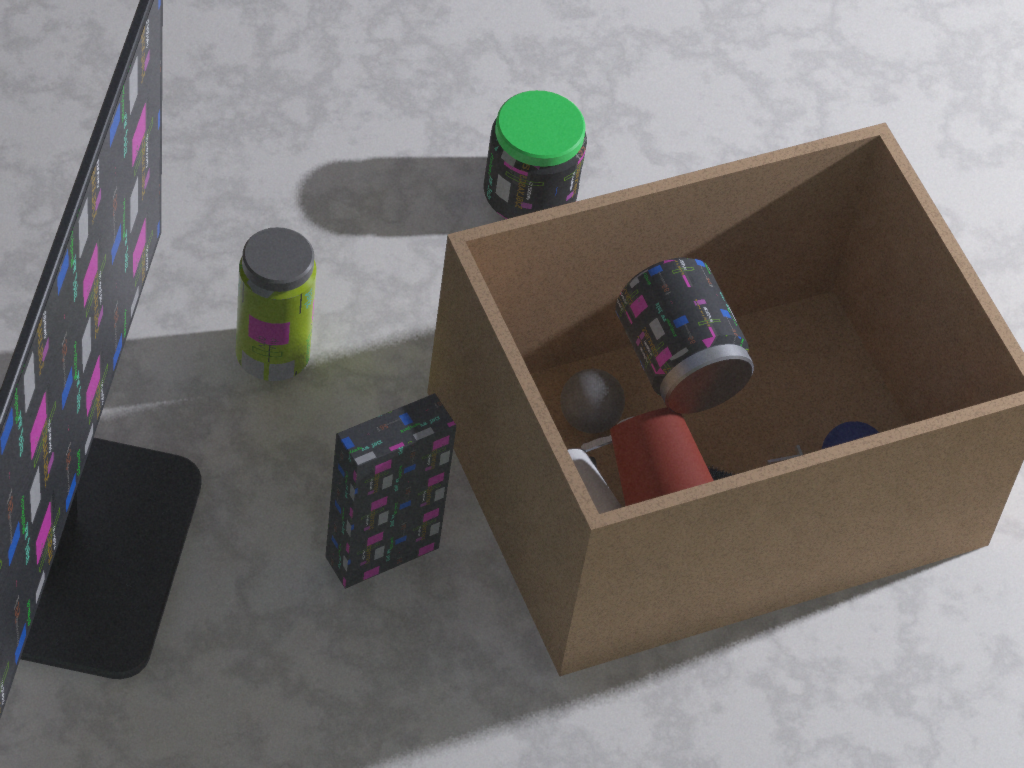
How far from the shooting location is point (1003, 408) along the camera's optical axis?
2.418 meters

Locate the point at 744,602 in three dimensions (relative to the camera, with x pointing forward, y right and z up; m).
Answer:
(2.513, 0.192, -0.180)

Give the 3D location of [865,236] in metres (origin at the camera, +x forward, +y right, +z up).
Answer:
(2.654, 0.308, 0.128)

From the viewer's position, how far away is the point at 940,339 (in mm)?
2566

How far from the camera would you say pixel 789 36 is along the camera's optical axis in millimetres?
2932

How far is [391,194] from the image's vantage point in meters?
2.770

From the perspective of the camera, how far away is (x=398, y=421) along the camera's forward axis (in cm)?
240.1

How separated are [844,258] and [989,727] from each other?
0.454 m

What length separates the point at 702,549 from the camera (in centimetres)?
240.9

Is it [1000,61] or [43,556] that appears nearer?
[43,556]

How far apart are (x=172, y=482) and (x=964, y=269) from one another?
68.0cm

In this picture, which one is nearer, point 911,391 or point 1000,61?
point 911,391

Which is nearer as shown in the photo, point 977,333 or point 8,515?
point 8,515

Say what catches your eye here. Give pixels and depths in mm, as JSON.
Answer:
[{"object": "box", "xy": [389, 490], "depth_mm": 2430}]

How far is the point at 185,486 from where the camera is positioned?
100.44 inches

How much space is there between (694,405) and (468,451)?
8.16 inches

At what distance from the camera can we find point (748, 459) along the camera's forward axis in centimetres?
263.2

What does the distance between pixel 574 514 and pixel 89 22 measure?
0.808 m
